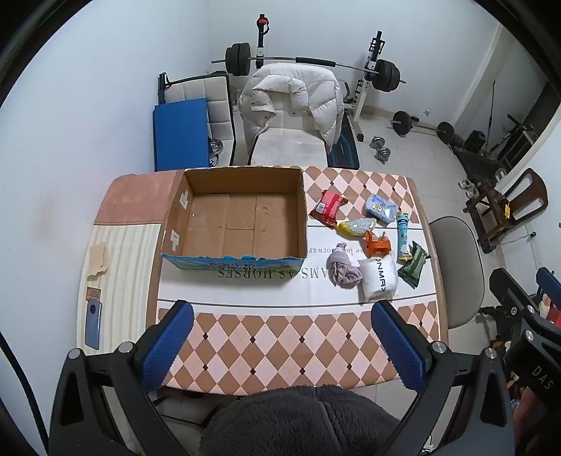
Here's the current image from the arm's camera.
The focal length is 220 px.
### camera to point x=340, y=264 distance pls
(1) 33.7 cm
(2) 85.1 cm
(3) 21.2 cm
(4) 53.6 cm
4

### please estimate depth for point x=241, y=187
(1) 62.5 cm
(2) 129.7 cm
1

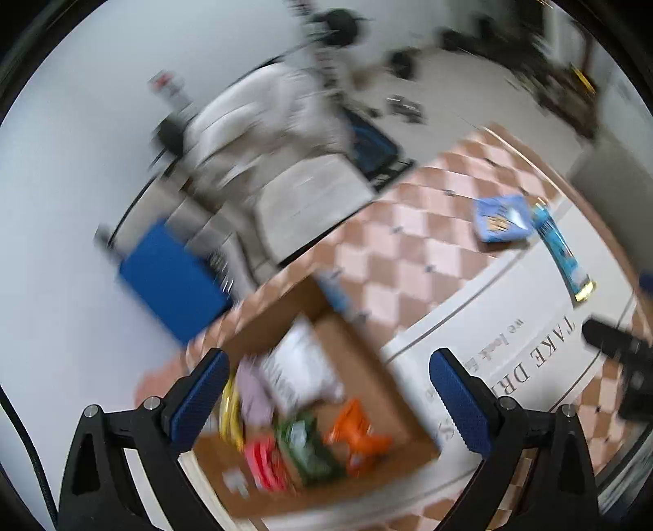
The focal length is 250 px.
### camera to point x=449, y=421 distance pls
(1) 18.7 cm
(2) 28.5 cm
2

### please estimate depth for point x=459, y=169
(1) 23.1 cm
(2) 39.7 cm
2

